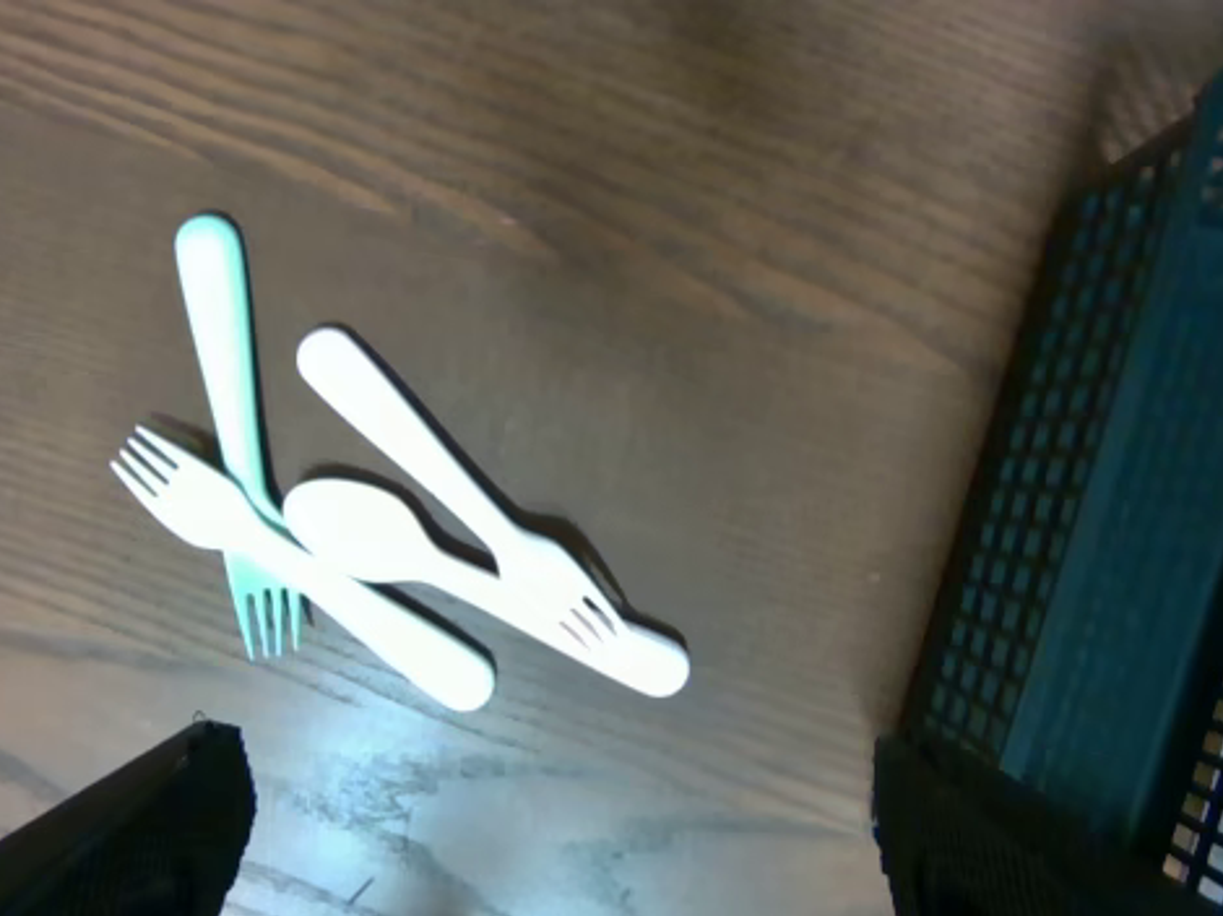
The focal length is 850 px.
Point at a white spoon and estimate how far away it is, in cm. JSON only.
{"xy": [352, 521], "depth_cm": 30.6}
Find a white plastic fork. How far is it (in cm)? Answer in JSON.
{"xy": [542, 576], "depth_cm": 30.3}
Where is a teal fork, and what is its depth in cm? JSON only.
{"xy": [209, 238], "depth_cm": 30.2}
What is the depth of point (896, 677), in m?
0.326
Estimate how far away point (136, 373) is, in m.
0.311
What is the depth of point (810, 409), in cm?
32.1
